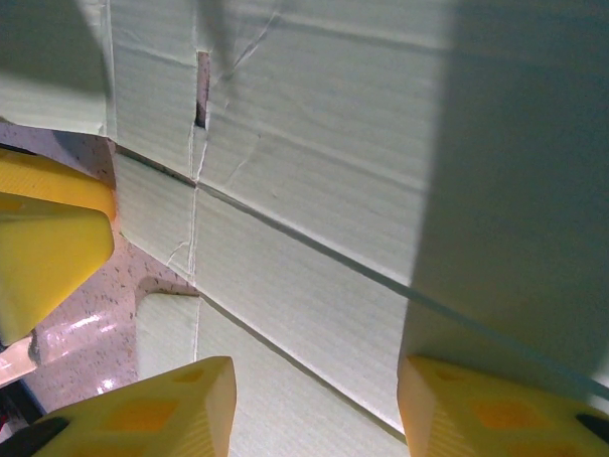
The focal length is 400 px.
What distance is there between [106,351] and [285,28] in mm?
192

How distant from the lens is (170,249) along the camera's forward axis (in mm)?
140

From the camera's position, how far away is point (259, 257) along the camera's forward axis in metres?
0.113

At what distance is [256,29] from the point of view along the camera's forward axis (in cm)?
9.3

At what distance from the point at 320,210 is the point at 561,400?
60 mm

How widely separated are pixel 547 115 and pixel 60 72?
5.63 inches

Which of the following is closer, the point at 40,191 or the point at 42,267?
the point at 42,267

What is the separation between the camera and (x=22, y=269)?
0.327 feet

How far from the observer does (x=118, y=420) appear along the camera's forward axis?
68 millimetres

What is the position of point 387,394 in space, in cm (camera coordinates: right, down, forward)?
(2.1, 4.2, 9.8)

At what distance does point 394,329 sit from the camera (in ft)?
0.300

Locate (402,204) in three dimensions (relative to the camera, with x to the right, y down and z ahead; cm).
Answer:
(2.0, -0.5, 8.2)

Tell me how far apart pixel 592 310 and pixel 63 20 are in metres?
0.162

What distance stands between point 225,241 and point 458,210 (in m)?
0.071

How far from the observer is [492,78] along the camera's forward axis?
6.5 centimetres

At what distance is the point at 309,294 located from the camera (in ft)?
0.345

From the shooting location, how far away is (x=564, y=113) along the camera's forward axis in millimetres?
61

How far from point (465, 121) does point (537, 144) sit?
0.041 feet

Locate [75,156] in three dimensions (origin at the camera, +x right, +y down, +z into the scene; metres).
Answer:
(-0.097, -0.031, 0.168)

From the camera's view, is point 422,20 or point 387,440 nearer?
point 422,20

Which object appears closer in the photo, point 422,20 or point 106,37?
point 422,20

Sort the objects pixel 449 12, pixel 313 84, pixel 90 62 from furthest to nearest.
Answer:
pixel 90 62 → pixel 313 84 → pixel 449 12

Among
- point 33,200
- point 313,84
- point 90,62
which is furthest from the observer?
point 90,62
